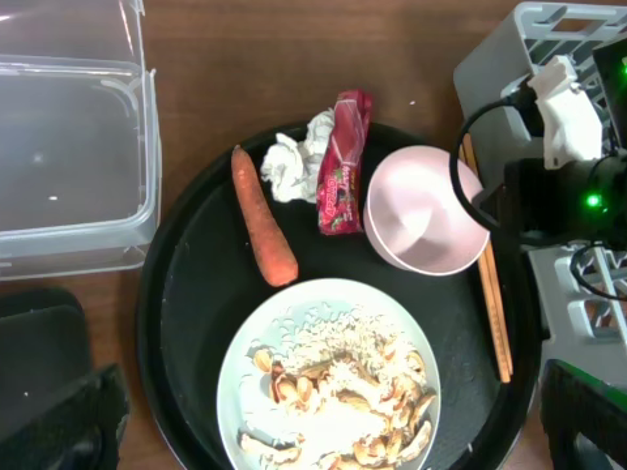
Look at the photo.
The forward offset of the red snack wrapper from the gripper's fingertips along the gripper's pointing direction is 28.9 centimetres.
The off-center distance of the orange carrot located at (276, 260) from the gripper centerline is 5.0 centimetres left.
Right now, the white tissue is 30.6 centimetres from the gripper tips.
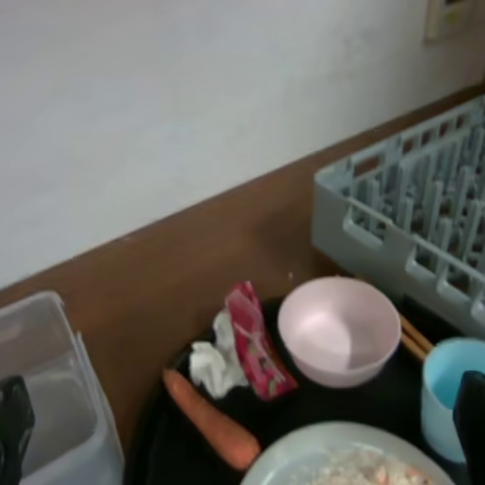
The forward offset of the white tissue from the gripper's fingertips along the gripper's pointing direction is 27.8 centimetres.
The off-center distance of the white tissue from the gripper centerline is 3.3 centimetres left.
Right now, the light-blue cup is 33.0 centimetres from the gripper tips.
